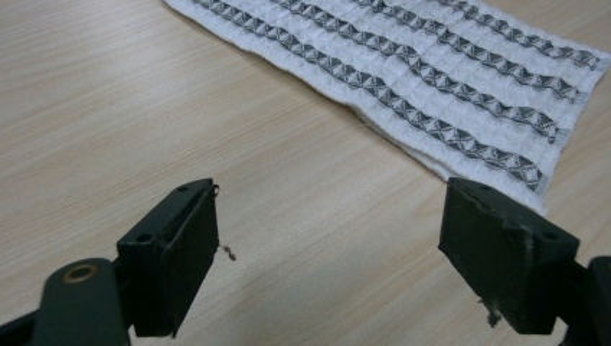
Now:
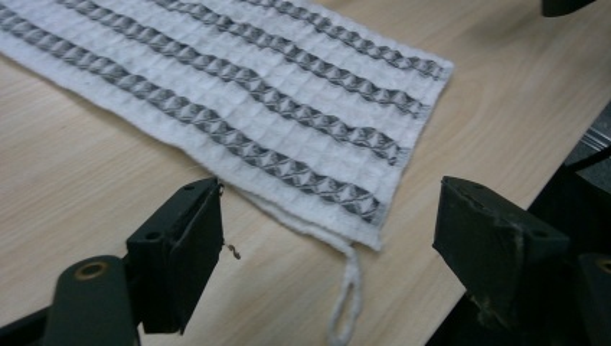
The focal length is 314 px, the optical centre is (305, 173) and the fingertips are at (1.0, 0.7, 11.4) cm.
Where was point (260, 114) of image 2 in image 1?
[419, 87]
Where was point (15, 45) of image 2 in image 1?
[204, 14]
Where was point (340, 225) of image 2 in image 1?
[507, 188]
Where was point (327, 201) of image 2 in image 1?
[493, 166]
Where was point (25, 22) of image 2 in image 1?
out of view
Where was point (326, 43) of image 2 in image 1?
[476, 29]
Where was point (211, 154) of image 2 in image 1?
[381, 115]
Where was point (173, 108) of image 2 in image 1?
[341, 74]
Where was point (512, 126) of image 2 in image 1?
out of view
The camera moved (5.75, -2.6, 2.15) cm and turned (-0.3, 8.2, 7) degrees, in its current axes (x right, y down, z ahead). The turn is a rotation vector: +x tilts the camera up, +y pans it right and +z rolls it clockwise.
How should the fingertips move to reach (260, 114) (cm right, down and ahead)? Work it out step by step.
Match in image 1: (419, 87)
Lens distortion: small
With the camera's turn undone = (419, 87) rotated by (0.3, -8.2, -7) degrees = (360, 78)
Parallax in x = 360 - 260 = 100 px
Pixels from centre = 360 - 305 = 55 px
Depth = (focal length × move right - pixels from centre × move ahead) / parallax = (314 × 5.75 - 55 × 2.15) / 100 = (1805.5 - 118.25) / 100 = 1687.25 / 100 = 16.9 cm
Right of the camera = (x - centre x) × depth / focal length = (260 - 305) × 16.9 / 314 = -2.4 cm
Down from the camera = (y - centre y) × depth / focal length = (114 - 173) × 16.9 / 314 = -3.2 cm
From the fingertips = (right, down, depth) - fingertips = (-2.4, -3.2, 16.9) - (1.0, 0.7, 11.4) = (-3.4, -3.9, 5.5) cm
Between the fingers? no
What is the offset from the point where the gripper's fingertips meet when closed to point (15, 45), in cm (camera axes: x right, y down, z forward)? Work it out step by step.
Match in image 1: (204, 14)
Lens distortion: small
With the camera's turn undone = (204, 14) rotated by (0.3, -8.2, -7) degrees = (131, 19)
Parallax in x = 131 - 15 = 116 px
Pixels from centre = 131 - 305 = -174 px
Depth = (focal length × move right - pixels from centre × move ahead) / parallax = (314 × 5.75 - (-174) × 2.15) / 116 = (1805.5 - (-374.1)) / 116 = 2179.6 / 116 = 18.8 cm
Right of the camera = (x - centre x) × depth / focal length = (15 - 305) × 18.8 / 314 = -17.4 cm
Down from the camera = (y - centre y) × depth / focal length = (45 - 173) × 18.8 / 314 = -7.7 cm
From the fingertips = (right, down, depth) - fingertips = (-17.4, -7.7, 18.8) - (1.0, 0.7, 11.4) = (-18.4, -8.4, 7.4) cm
Between the fingers? no
